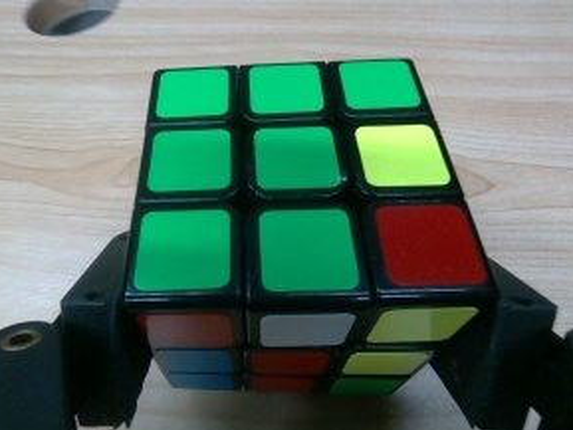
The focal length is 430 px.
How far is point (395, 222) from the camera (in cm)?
6.5
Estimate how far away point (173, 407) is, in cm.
11.5
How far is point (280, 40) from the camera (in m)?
0.19
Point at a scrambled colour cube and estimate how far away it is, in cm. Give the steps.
Position in the image: (298, 167)
Endpoints: (131, 226), (472, 226)
Apparent size = 472 - 131 = 341 px
True size ≈ 5.2 cm
Distance = focal length × true size / apparent size = 430 × 5.2 / 341 = 6.6 cm
